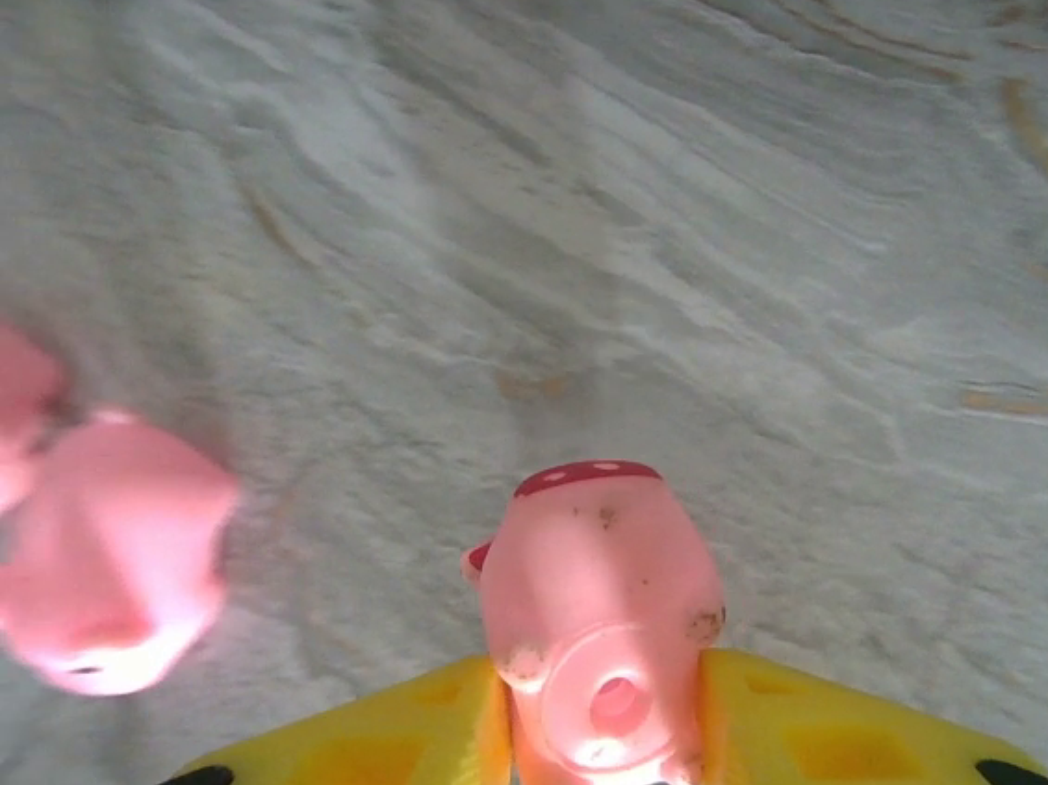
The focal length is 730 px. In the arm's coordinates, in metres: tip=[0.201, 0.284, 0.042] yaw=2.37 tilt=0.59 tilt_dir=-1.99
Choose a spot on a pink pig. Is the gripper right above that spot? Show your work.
Pink pig: pixel (596, 579)
Where the gripper would land: (604, 689)
Error right in the picture ≈ 0.002 m
Error up in the picture ≈ 0.015 m
Picture right, in the arm's axes = (cos(yaw), sin(yaw)) = (cos(2.37), sin(2.37)) = (-0.717, 0.697)
Picture up, in the arm's axes = (-sin(yaw), cos(yaw)) = (-0.697, -0.717)
Move = error right × picture right + error up × picture up = 0.002 × (-0.717, 0.697) + 0.015 × (-0.697, -0.717) = (-0.012, -0.009) m
New position = tip + move = (0.201, 0.284) + (-0.012, -0.009) = (0.189, 0.275) m
Length of the move = √((-0.012)² + (-0.009)²) = 0.015 m
Lined up (within 0.02 m)? 0.015 < 0.02, so yes
